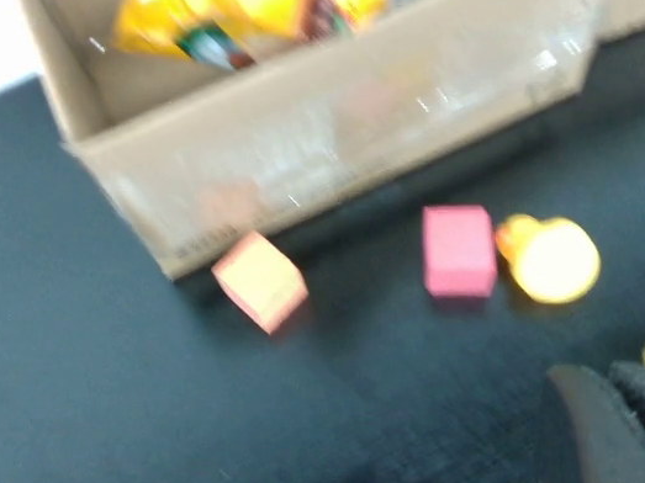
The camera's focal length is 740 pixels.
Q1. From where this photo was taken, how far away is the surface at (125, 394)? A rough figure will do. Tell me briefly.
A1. Roughly 18 in.

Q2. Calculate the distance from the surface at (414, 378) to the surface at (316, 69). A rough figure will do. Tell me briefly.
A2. Best guess: 7 in.

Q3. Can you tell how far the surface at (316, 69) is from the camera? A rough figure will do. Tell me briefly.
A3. I'd estimate 14 in.

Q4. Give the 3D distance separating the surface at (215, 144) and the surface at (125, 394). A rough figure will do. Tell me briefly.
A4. About 7 in.

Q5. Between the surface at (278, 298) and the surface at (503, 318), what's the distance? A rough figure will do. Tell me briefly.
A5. approx 5 in

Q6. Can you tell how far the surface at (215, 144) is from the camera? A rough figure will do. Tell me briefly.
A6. Its depth is about 15 in.

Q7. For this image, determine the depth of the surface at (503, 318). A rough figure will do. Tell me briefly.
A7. Looks like 18 in.

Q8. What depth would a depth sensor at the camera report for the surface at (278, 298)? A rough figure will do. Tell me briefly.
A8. About 18 in from the camera.

